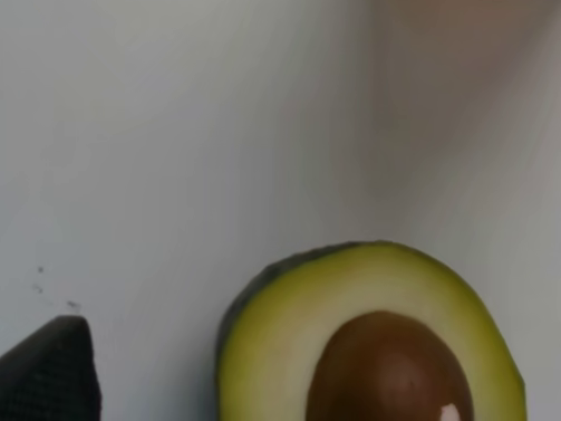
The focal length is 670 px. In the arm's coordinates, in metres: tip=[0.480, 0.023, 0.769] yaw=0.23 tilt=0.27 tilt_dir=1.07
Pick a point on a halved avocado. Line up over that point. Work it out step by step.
Halved avocado: pixel (373, 333)
Going straight down, the gripper lands at: (354, 312)
Error right in the image ≈ 0.003 m
Error up in the image ≈ -0.004 m
Image right, in the arm's axes = (cos(yaw), sin(yaw)) = (cos(0.23), sin(0.23)) = (0.974, 0.228)
Image up, in the arm's axes = (-sin(yaw), cos(yaw)) = (-0.228, 0.974)
Move = error right × image right + error up × image up = 0.003 × (0.974, 0.228) + (-0.004) × (-0.228, 0.974) = (0.004, -0.003) m
Goal = tip + move = (0.480, 0.023) + (0.004, -0.003) = (0.484, 0.020) m
Distance to move = √(0.004² + (-0.003)²) = 0.005 m
Lined up before the move (within 0.02 m)? 0.005 < 0.02, so yes
